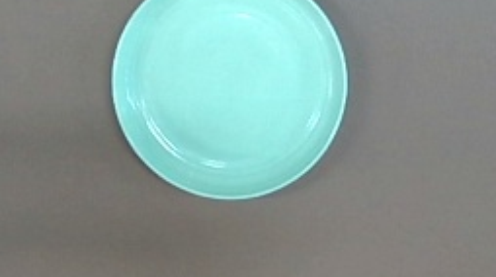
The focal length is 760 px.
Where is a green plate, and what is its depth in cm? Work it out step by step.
Pixel: (231, 61)
Endpoints: (112, 81), (346, 81)
Apparent size = 346 - 112 = 234 px
True size ≈ 19.8 cm
Depth = focal length · true size / apparent size = 760 · 19.8 / 234 = 64.3 cm
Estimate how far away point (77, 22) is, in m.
0.65
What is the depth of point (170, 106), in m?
0.66
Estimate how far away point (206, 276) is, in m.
0.70
